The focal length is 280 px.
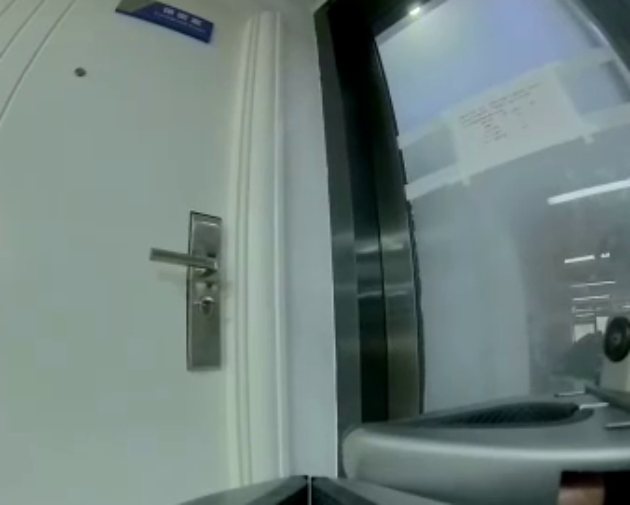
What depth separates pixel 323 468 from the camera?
1.854 ft

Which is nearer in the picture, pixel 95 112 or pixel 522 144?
pixel 95 112

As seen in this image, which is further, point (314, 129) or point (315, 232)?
point (314, 129)

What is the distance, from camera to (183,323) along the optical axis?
503 millimetres

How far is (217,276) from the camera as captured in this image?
0.573m

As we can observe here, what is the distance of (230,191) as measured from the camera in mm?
678

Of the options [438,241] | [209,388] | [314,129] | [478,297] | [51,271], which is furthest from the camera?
[314,129]

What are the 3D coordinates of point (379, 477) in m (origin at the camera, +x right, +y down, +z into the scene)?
(0.021, 0.067, 0.065)

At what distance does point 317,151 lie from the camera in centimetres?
93.0

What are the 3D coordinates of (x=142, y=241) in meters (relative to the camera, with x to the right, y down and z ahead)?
(-0.328, -0.036, 0.503)

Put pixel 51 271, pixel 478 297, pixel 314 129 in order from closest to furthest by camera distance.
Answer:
pixel 51 271 < pixel 478 297 < pixel 314 129

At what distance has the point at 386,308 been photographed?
782 millimetres

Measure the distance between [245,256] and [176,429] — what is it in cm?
38.3

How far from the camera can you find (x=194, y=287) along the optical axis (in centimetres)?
53.5

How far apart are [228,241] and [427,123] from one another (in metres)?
0.697

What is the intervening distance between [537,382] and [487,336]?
0.155 m

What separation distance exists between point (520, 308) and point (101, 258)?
2.809 ft

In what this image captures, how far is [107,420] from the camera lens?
34.3 centimetres

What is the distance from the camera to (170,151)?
60.7cm

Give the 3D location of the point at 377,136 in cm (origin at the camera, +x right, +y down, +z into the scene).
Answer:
(21.2, -40.6, 99.0)

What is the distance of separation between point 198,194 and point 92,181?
22.1cm

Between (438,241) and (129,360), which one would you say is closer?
(129,360)

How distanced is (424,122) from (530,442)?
0.989 m
